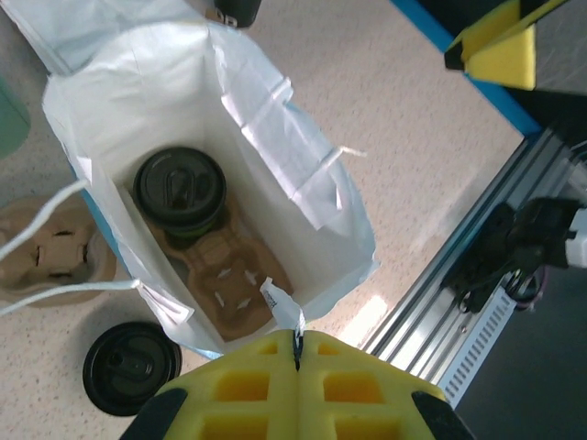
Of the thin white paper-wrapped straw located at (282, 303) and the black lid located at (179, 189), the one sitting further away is the black lid.
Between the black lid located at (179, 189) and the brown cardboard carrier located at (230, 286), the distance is 147 mm.
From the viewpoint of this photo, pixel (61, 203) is 356 mm away.
